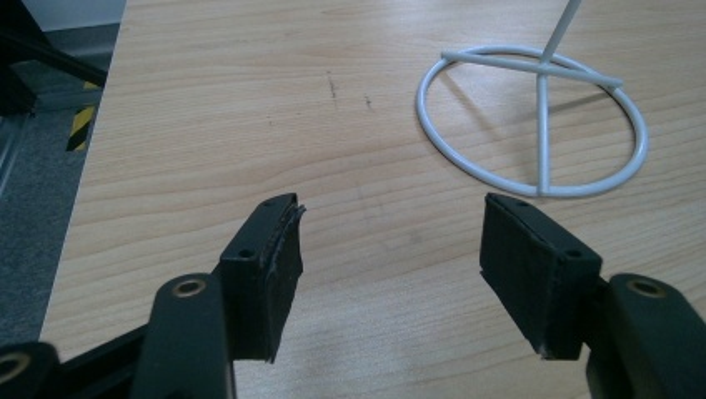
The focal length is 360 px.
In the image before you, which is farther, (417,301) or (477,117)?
(477,117)

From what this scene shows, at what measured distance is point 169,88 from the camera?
0.242 m

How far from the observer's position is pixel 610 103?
0.762ft

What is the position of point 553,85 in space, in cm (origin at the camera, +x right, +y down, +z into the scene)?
(13.6, -7.7, 24.3)

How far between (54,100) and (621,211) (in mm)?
1504

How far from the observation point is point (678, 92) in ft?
0.789

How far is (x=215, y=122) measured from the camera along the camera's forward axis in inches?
8.77

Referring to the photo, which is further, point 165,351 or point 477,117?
point 477,117

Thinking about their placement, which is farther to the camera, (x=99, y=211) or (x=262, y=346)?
(x=99, y=211)

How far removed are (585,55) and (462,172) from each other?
15.7 centimetres

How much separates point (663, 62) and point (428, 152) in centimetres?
20.2

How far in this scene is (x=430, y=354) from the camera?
145 mm

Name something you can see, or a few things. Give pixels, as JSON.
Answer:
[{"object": "stand", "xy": [535, 125]}]

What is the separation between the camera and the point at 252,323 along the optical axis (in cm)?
7.2

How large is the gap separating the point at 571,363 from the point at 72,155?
126.8 cm

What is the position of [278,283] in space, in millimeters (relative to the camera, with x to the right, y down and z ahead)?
(-17, 19, 80)

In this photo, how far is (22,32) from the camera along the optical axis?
3.244 feet

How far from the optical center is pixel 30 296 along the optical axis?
0.792m
